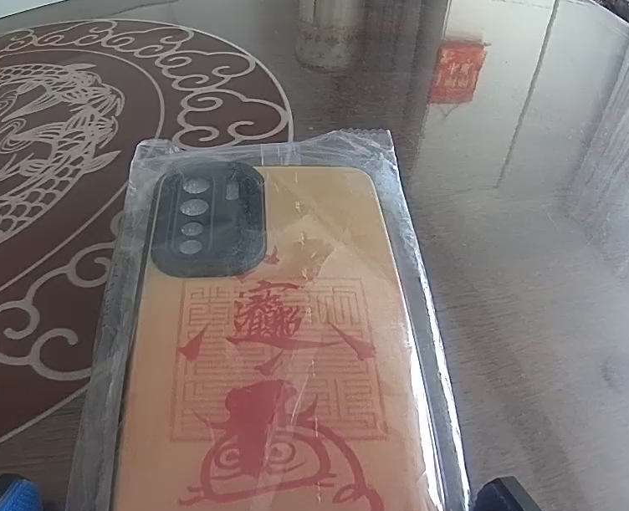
I'd like to know which is nearer the camera: pixel (304,233) or pixel (593,104).
Options: pixel (593,104) | pixel (304,233)
-> pixel (304,233)
Does pixel (513,241) fall at a range of less than 3.6 inches from the camera?
Options: Yes | No
-> No
I'd like to know how much farther pixel (559,156) is than pixel (460,389) from where the camera is.
Options: 2.1 inches | 6.8 inches | 3.8 inches
-> 3.8 inches
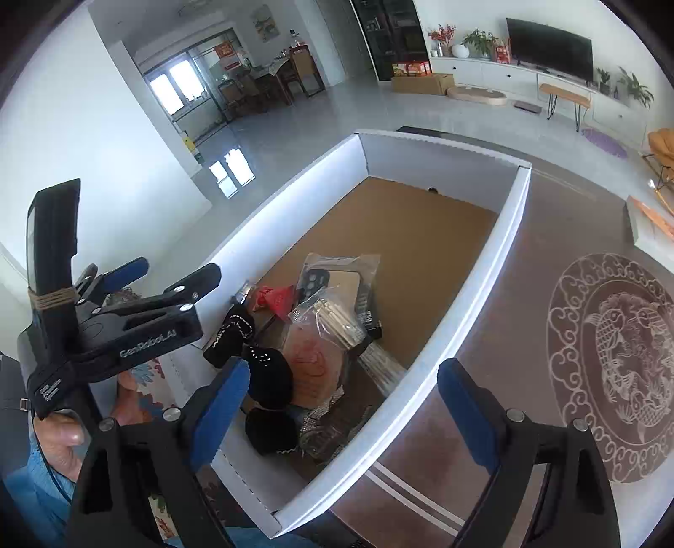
I'd like to know which is nearer the camera: pixel (550,366) or pixel (327,104).
Options: pixel (550,366) | pixel (327,104)
-> pixel (550,366)
Does pixel (428,363) fall at a range of less than 4 inches from the camera?
Options: No | Yes
-> No
I'd like to know how much farther pixel (451,124) is than pixel (377,265) from where the camera is.
Options: 104.7 inches | 217.5 inches | 451.9 inches | 50.4 inches
-> 50.4 inches
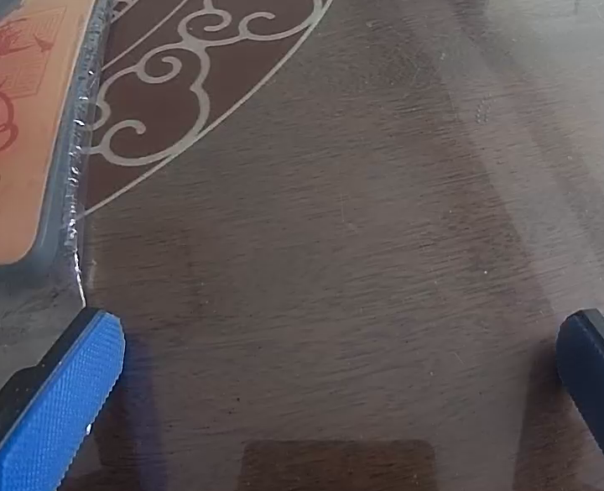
I'd like to know which is nearer the camera: pixel (463,471) or pixel (388,100).
Options: pixel (388,100) | pixel (463,471)
-> pixel (463,471)
Does pixel (144,78) fall at a range of less than 4 inches from the camera?
Options: Yes | No
-> No
I'd like to know how much farther pixel (59,343) is than pixel (44,463) from where the camera is.
Options: 1.6 inches | 0.8 inches | 6.0 inches | 3.1 inches
-> 0.8 inches
